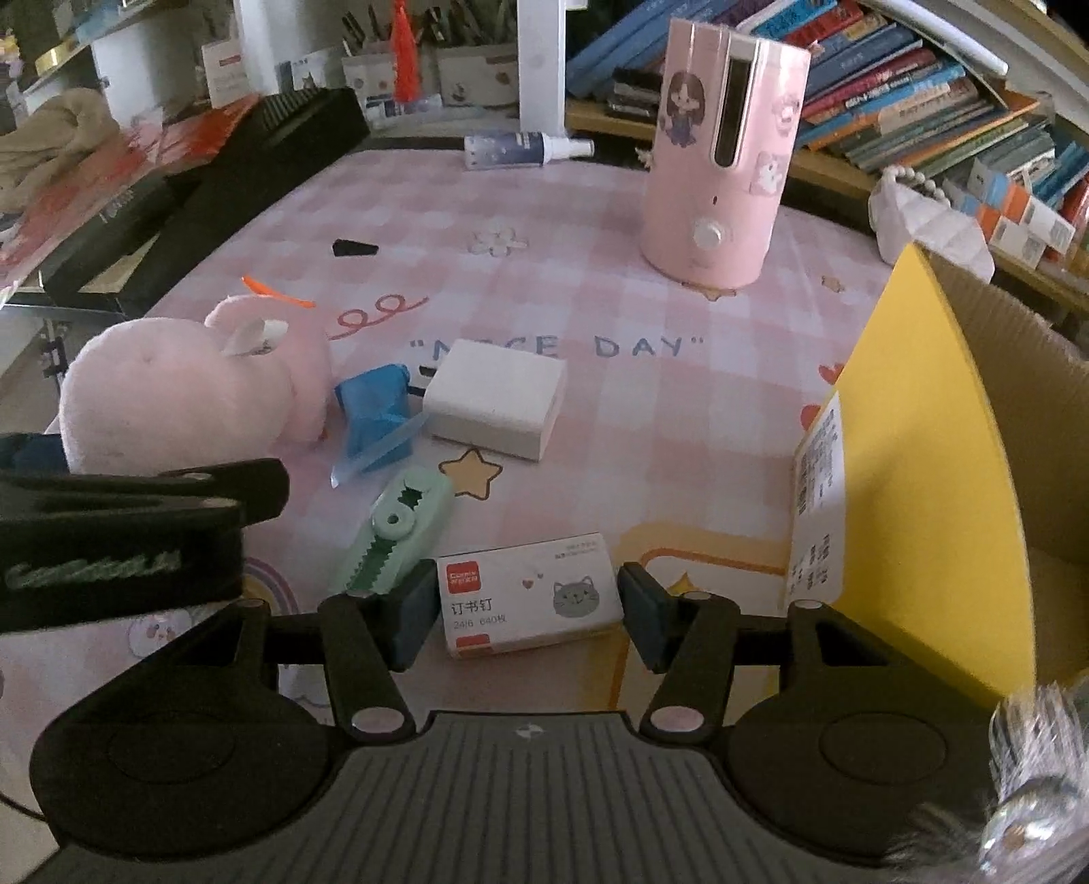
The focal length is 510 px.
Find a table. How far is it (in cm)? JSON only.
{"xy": [681, 436], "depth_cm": 22.1}
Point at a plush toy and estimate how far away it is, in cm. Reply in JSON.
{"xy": [184, 402], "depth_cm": 12.0}
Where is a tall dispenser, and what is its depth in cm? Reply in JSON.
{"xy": [719, 157], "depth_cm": 22.2}
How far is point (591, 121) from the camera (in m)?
0.409
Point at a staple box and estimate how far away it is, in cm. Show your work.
Position in the image: (530, 596)
Edge pixels: (441, 609), (615, 582)
Span in pixels = √((615 − 441)² + (609 − 582)²) = 176 px
Real span ≈ 4.7 cm
Depth = focal length × real span ÷ span in pixels = 510 × 4.7 ÷ 176 = 13.6 cm
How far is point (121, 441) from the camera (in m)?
0.111
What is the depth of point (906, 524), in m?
0.098
